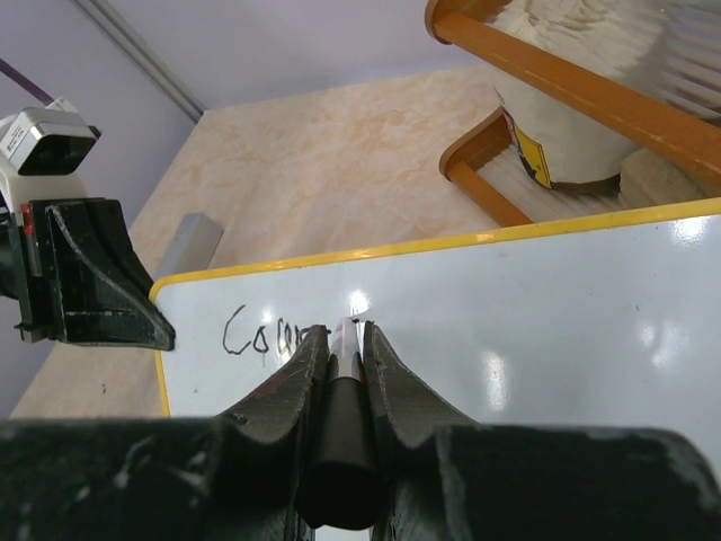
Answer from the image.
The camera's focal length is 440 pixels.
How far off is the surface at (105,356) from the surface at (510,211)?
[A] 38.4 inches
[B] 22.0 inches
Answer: B
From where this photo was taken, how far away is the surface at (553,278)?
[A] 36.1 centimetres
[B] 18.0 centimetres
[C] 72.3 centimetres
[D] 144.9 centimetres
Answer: B
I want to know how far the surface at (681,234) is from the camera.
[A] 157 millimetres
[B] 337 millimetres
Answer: A
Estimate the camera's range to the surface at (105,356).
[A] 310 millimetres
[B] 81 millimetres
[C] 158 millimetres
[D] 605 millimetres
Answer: D
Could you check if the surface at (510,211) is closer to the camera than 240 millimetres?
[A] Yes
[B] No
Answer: B
